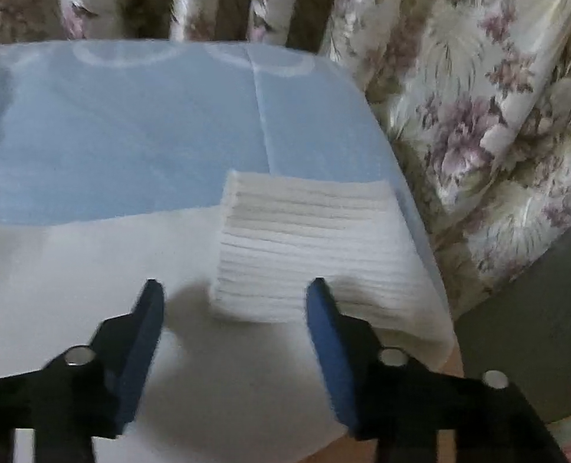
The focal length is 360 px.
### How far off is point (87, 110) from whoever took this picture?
The depth is 17.4 centimeters.

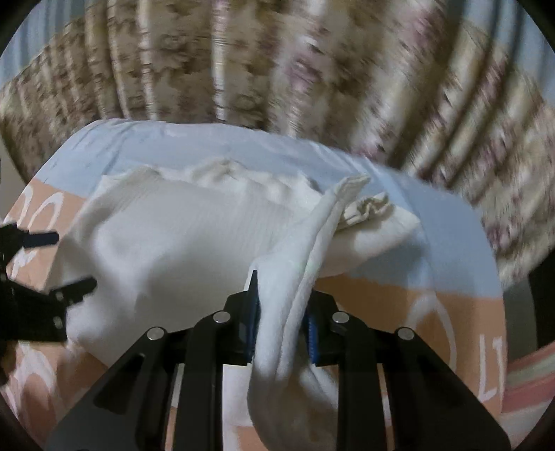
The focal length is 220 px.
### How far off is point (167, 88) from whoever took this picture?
The depth is 46.5 centimeters.

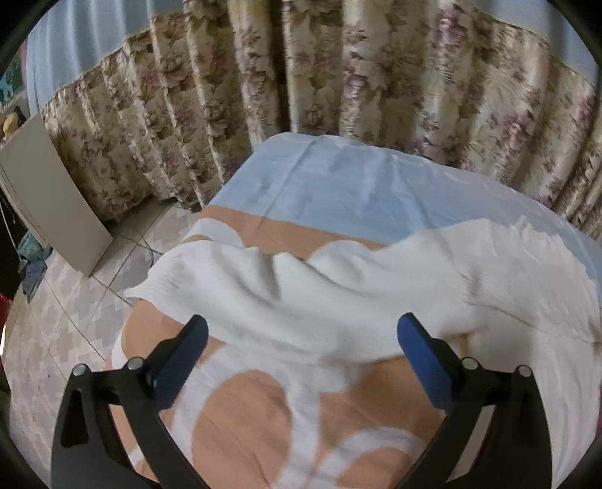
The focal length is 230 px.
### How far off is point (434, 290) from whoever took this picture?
The depth is 20.2 centimeters.

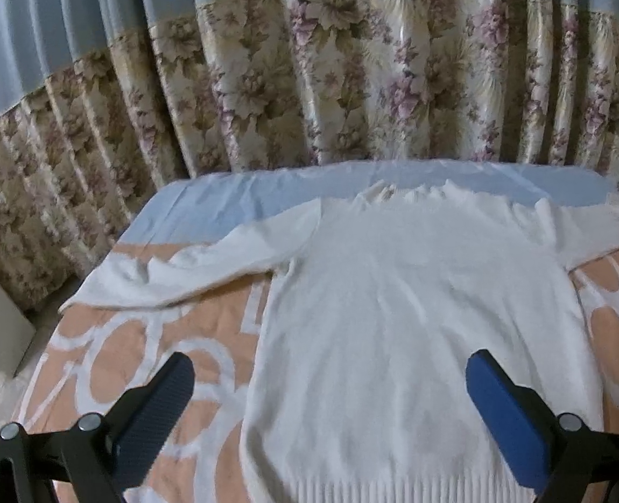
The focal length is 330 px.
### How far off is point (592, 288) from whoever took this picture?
The depth is 31.5 centimeters.

